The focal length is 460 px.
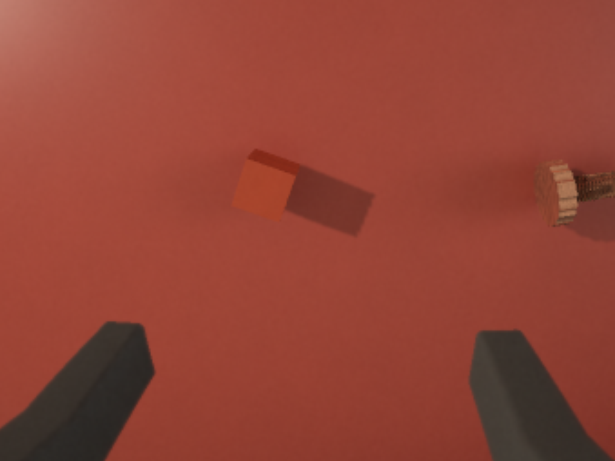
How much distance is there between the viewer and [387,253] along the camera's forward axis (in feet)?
0.918

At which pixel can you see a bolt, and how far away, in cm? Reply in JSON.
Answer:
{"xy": [563, 193], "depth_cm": 22.0}

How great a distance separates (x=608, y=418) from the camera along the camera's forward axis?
0.321 meters

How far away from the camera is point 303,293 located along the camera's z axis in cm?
29.4

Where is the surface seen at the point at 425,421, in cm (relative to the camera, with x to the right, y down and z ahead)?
(9.0, 14.8, 32.8)

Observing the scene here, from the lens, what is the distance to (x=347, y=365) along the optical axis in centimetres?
31.2

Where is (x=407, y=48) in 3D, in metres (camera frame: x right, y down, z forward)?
(0.053, -0.101, 0.236)

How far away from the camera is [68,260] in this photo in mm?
298

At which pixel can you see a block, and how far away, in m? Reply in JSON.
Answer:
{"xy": [265, 184], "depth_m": 0.241}

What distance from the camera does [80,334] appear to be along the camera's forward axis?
0.320 m

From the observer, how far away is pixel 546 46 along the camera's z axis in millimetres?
227

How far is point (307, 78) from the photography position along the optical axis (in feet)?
0.808
